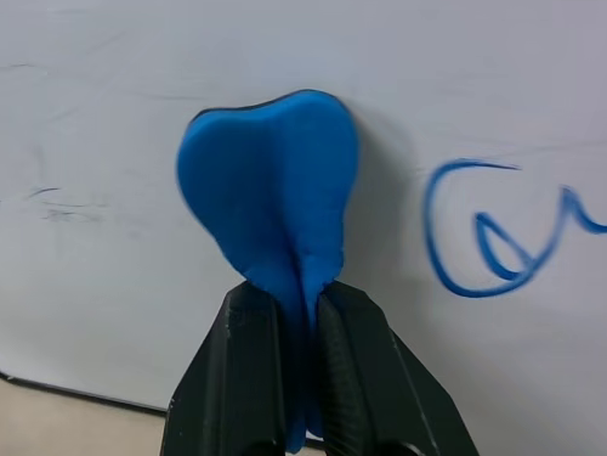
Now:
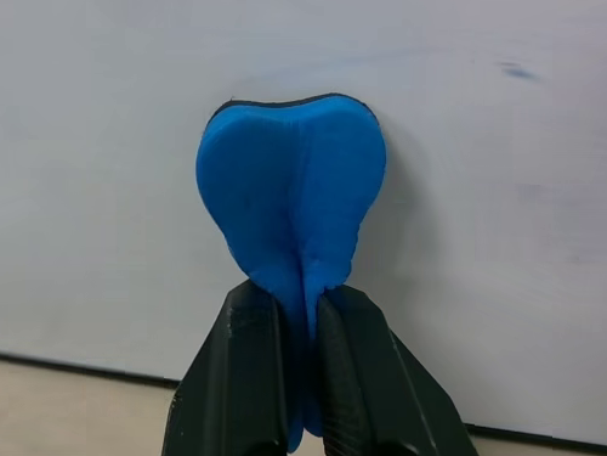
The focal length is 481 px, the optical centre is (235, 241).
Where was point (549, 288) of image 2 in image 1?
out of view
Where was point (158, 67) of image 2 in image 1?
hidden
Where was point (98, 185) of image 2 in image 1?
hidden
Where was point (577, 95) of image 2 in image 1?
out of view
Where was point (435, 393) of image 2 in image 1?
on the gripper
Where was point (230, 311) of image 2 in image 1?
on the gripper
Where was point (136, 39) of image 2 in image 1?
hidden
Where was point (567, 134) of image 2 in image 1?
out of view
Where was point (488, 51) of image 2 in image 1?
out of view
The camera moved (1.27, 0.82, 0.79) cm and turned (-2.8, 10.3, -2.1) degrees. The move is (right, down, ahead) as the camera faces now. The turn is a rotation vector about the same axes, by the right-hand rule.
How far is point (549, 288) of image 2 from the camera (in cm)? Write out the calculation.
Match in image 1: out of view, so can't triangulate
Depth: about 10.6 cm
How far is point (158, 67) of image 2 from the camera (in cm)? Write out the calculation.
Match in image 1: hidden, so can't triangulate
Depth: about 9.1 cm
